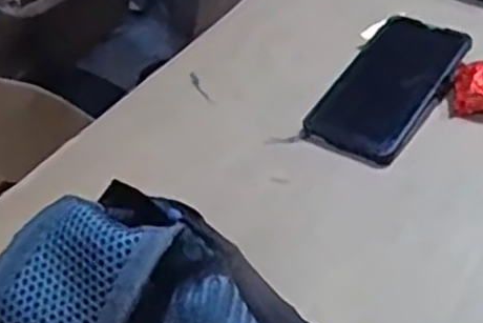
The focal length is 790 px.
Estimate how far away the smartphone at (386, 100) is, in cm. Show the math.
Opposite edges: (438, 27), (341, 152)
Real size parallel to the image plane ≈ 13.2 cm
Size in the image = √((438 - 341)² + (152 - 27)²) = 158 px
Distance = focal length × real size / size in the image = 790 × 13.2 / 158 = 66.0 cm
